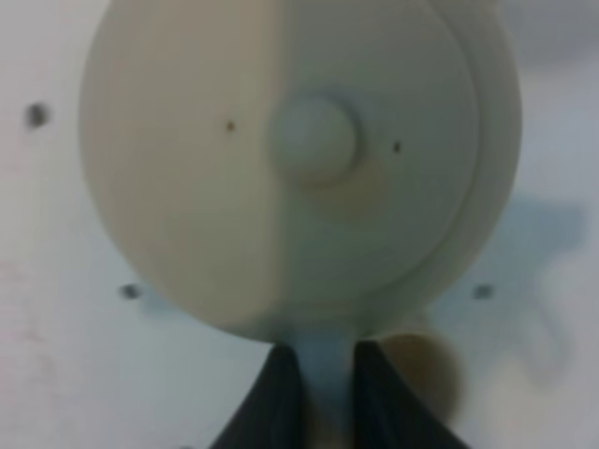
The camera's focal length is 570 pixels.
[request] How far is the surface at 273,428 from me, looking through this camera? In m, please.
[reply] That's 0.085 metres.
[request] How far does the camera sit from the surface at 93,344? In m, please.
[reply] Maybe 0.219 metres.
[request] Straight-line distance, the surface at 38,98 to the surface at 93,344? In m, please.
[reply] 0.093 metres or so.
